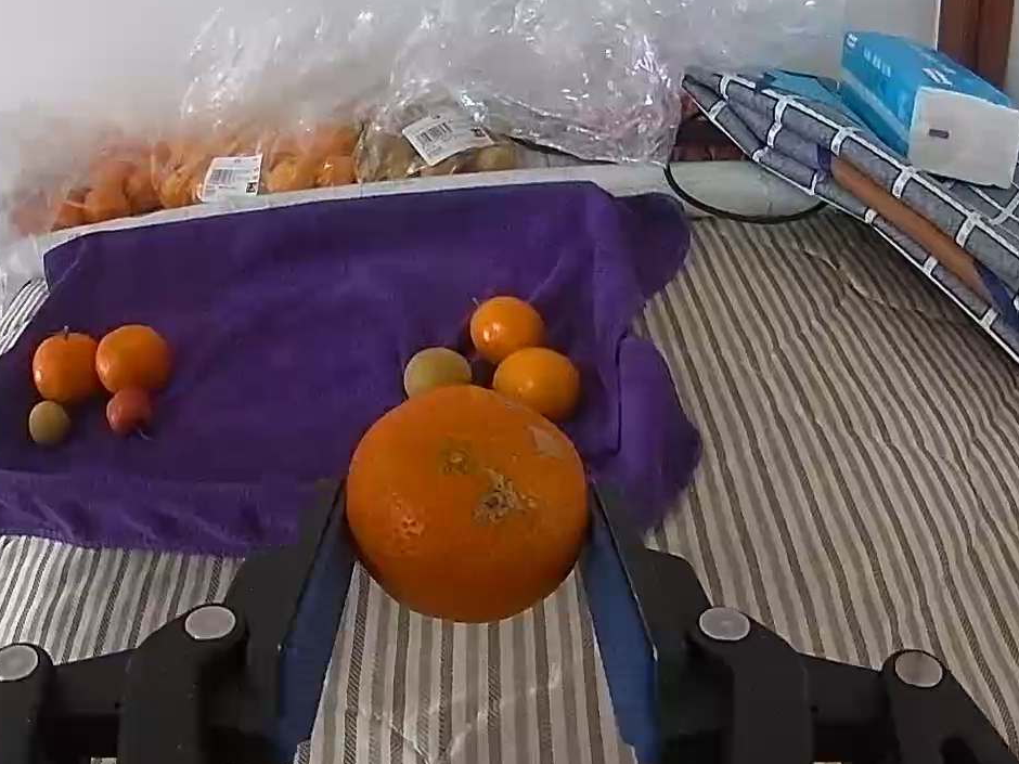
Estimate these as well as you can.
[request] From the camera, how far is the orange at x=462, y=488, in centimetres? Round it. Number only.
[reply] 10
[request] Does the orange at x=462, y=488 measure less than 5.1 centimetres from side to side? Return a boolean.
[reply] True
